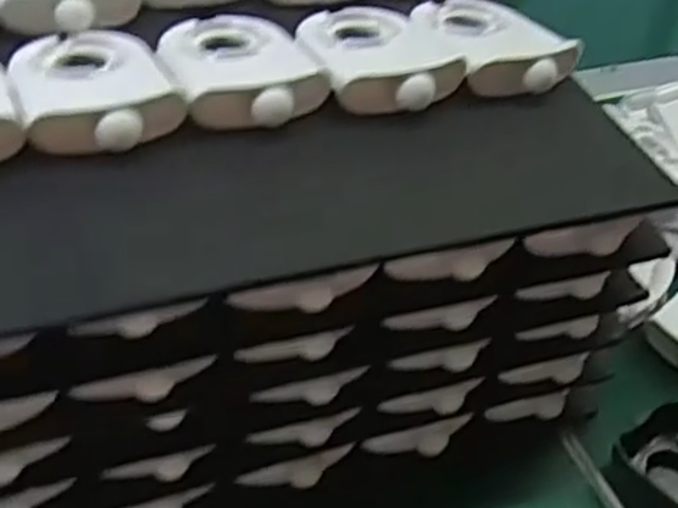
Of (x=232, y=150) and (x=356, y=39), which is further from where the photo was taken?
(x=356, y=39)

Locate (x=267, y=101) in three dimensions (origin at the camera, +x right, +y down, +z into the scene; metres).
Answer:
(-0.028, -0.059, 0.348)

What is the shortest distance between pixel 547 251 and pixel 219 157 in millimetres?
134

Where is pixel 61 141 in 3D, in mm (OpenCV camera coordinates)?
(-102, -41, 336)

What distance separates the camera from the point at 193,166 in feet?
1.132

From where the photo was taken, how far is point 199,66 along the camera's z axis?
37.8 cm

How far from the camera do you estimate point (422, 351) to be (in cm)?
37.7

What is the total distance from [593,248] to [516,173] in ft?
0.147

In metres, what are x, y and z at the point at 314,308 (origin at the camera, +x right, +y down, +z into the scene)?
(-0.009, 0.019, 0.315)

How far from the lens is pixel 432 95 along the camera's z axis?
0.367m

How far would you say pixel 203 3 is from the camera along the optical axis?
1.401 ft

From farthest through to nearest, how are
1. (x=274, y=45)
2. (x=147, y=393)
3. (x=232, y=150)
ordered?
(x=274, y=45), (x=232, y=150), (x=147, y=393)

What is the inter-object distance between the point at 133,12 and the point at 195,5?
1.17 inches

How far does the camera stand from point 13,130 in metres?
0.331

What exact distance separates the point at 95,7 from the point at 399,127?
147 mm

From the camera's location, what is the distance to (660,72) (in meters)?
0.699

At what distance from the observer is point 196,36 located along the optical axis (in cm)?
40.1

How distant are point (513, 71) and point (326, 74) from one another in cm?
8.2

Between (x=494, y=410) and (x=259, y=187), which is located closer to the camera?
(x=259, y=187)

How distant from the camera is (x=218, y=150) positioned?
353 millimetres

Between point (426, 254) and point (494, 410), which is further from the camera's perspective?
point (494, 410)

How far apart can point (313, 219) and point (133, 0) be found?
0.498 ft

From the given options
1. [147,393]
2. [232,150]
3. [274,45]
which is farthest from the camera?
[274,45]
